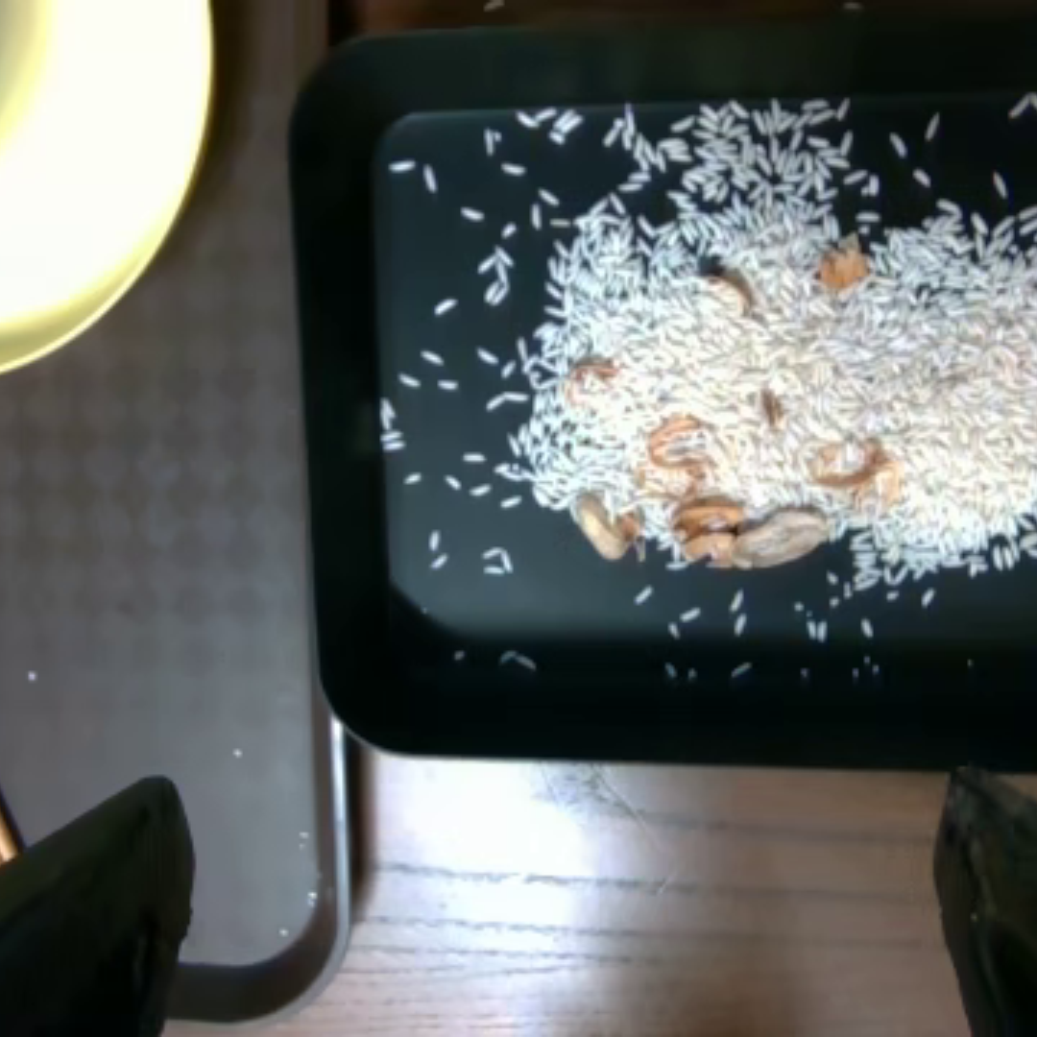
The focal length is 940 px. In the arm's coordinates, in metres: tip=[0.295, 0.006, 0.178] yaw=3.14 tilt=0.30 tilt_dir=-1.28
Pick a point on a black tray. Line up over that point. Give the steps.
Black tray: pixel (355, 433)
Spot straight below the gripper: (602, 543)
Gap right in the image ≈ -0.072 m
Gap up in the image ≈ 0.033 m
Image right, in the arm's axes = (cos(yaw), sin(yaw)) = (cos(3.14), sin(3.14)) = (-1.000, 0.002)
Image up, in the arm's axes = (-sin(yaw), cos(yaw)) = (-0.002, -1.000)
Move = gap right × image right + gap up × image up = -0.072 × (-1.000, 0.002) + 0.033 × (-0.002, -1.000) = (0.072, -0.033) m
Target = tip + move = (0.295, 0.006) + (0.072, -0.033) = (0.367, -0.027) m
Length of the move = √(0.072² + (-0.033)²) = 0.079 m
Already lined up (within 0.02 m)? 0.079 ≥ 0.02, so no
